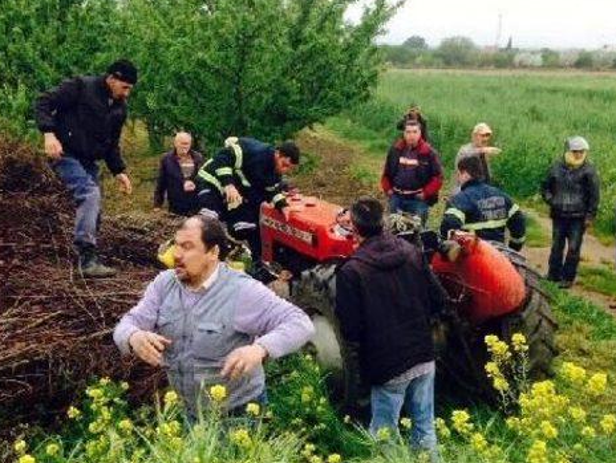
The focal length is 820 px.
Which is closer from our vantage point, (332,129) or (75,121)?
(75,121)

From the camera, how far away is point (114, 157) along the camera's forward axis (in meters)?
6.41

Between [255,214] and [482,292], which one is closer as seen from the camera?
[482,292]

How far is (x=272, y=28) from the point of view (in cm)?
1031

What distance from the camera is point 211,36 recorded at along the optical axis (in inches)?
404

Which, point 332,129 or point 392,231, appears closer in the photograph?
point 392,231

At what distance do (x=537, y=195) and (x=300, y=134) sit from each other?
7.73 m

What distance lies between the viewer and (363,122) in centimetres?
2433

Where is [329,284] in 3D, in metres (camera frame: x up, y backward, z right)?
(-0.34, -5.19, 0.14)

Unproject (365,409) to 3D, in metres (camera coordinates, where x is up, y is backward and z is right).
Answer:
(-1.12, -5.13, 0.37)

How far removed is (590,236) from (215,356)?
29.3ft

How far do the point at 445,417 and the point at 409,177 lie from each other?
364 cm

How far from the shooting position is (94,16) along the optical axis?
12744 millimetres

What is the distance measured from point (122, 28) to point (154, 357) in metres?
10.1

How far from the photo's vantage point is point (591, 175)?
8.50 m

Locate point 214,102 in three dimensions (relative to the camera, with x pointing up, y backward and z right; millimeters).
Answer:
(1687, -10749, -1229)

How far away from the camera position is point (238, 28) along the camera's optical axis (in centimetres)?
995

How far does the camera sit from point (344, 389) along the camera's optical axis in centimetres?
505

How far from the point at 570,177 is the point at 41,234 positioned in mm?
5375

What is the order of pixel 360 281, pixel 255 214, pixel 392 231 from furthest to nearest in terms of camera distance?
pixel 255 214, pixel 392 231, pixel 360 281

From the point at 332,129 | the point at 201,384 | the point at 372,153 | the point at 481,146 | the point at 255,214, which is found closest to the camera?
the point at 201,384

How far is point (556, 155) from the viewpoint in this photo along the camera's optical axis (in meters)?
14.7

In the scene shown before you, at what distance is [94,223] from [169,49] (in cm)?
549
